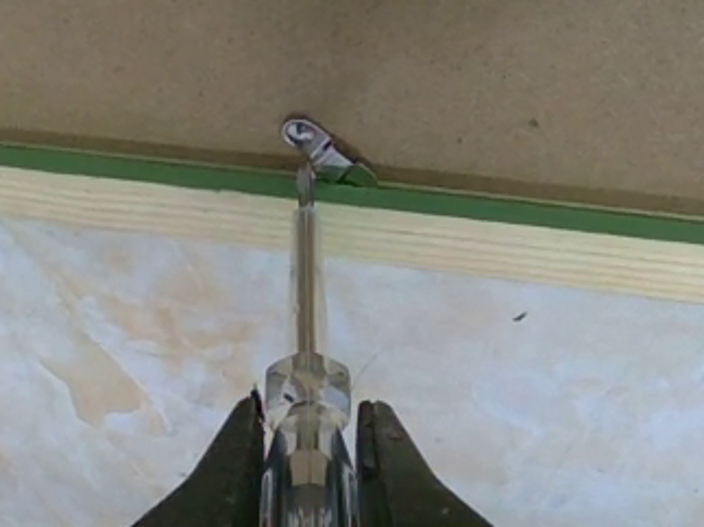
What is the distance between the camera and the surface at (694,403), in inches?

The surface at (694,403) sits about 9.4 in away.

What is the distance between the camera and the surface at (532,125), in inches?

The surface at (532,125) sits about 7.2 in away.

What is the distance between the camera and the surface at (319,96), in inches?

The surface at (319,96) sits about 7.4 in away.

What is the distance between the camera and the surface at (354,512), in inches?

The surface at (354,512) sits about 4.6 in away.

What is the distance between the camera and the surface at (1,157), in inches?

The surface at (1,157) sits about 8.2 in away.

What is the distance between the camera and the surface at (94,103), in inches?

The surface at (94,103) sits about 7.9 in away.

